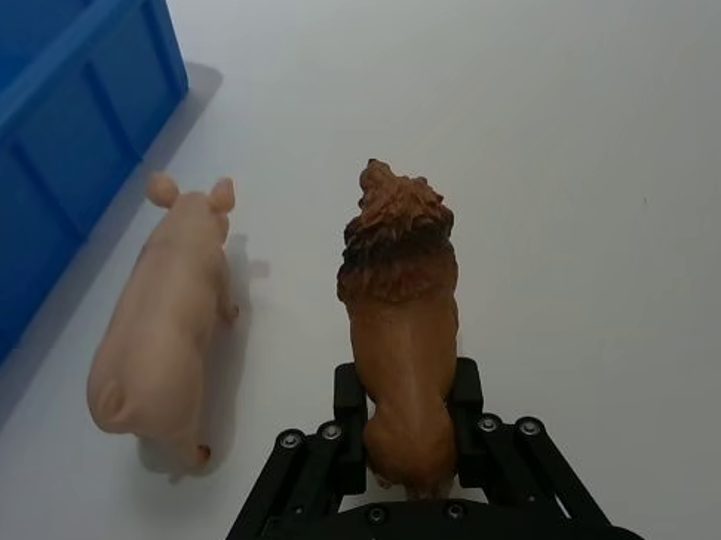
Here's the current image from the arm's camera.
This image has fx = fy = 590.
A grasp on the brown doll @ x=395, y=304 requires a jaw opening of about 2.9 cm.
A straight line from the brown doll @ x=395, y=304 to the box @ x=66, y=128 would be 14.6 cm long.
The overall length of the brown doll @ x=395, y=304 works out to 8.0 cm.
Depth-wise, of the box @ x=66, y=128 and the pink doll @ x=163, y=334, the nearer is the pink doll.
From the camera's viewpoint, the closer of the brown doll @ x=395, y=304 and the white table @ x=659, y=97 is the brown doll.
